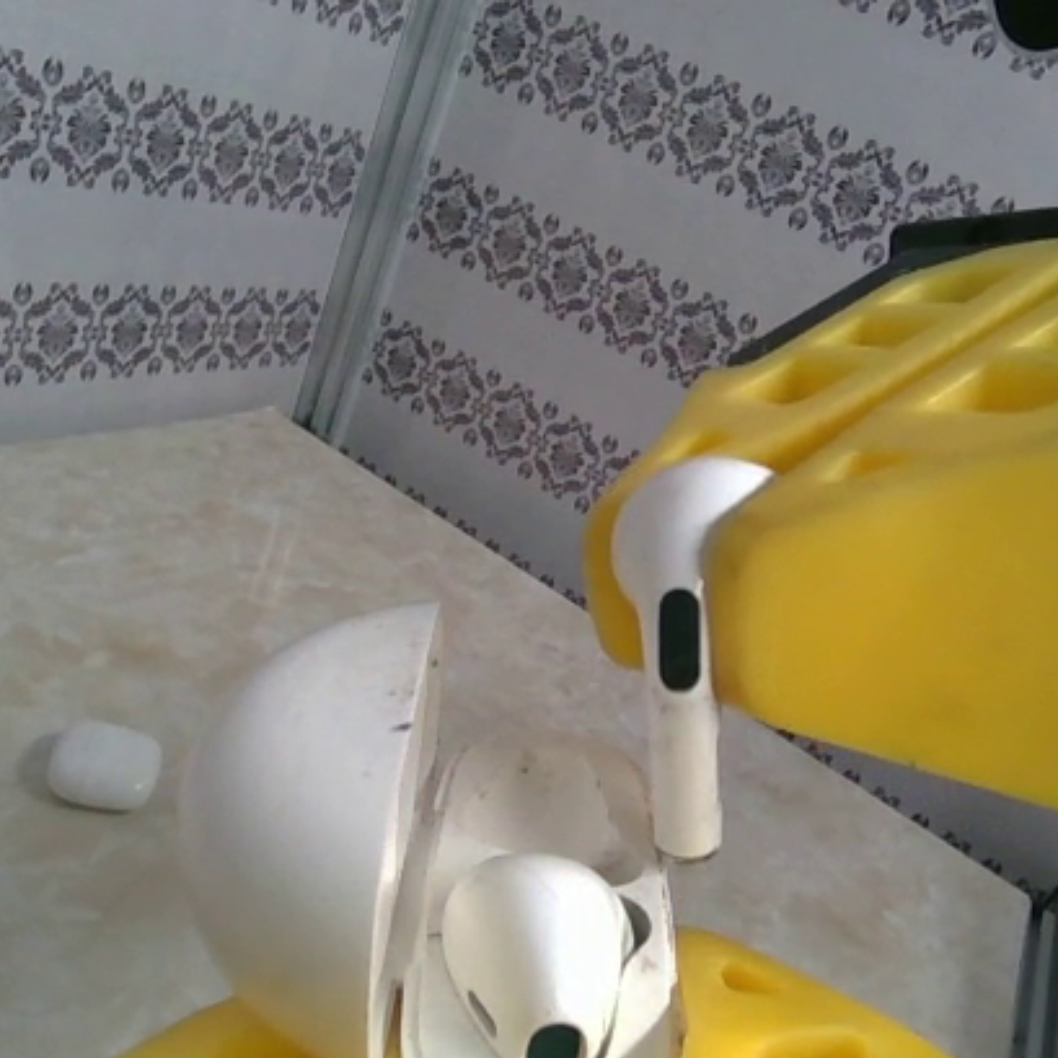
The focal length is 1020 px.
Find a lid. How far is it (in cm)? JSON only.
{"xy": [306, 777], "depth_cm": 6.8}
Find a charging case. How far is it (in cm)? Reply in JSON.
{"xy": [327, 839], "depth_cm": 6.4}
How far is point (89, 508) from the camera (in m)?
0.645
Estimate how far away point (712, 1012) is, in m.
0.073
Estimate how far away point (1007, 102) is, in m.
0.629
